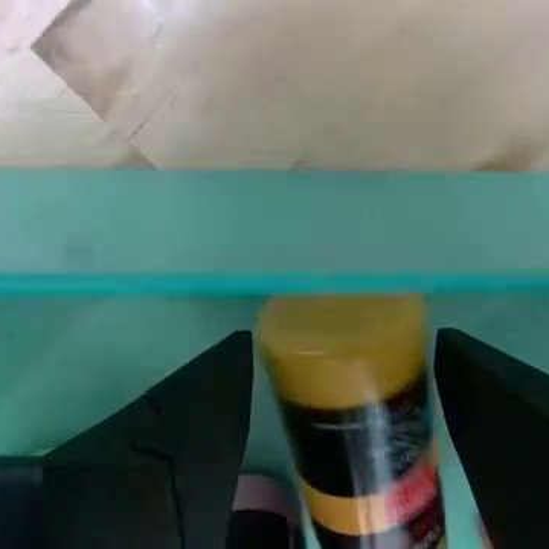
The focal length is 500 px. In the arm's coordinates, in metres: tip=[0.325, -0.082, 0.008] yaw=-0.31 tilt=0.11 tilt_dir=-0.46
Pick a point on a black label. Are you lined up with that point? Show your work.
Black label: pixel (349, 446)
Going straight down, the gripper lands at: (356, 355)
Gap right in the image ≈ -0.005 m
Gap up in the image ≈ -0.003 m
Image right, in the arm's axes = (cos(yaw), sin(yaw)) = (cos(-0.31), sin(-0.31)) = (0.952, -0.305)
Image up, in the arm's axes = (-sin(yaw), cos(yaw)) = (0.305, 0.952)
Move = gap right * image right + gap up * image up = -0.005 * (0.952, -0.305) + (-0.003) * (0.305, 0.952) = (-0.006, -0.001) m
Target = tip + move = (0.325, -0.082) + (-0.006, -0.001) = (0.319, -0.083) m
Length of the move = sqrt((-0.006)^2 + (-0.001)^2) = 0.006 m
Lined up (within 0.02 m)? 0.006 < 0.02, so yes
